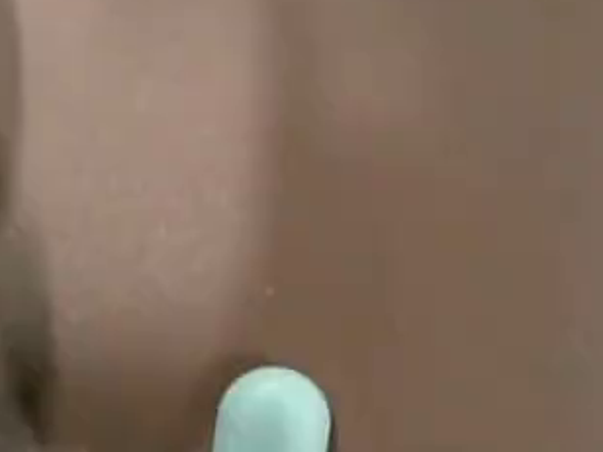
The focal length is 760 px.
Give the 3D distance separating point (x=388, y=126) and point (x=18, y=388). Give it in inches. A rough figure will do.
4
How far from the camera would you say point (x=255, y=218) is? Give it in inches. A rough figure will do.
6
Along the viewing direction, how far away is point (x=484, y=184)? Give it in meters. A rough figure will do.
0.15
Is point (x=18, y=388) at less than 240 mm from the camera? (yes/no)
yes
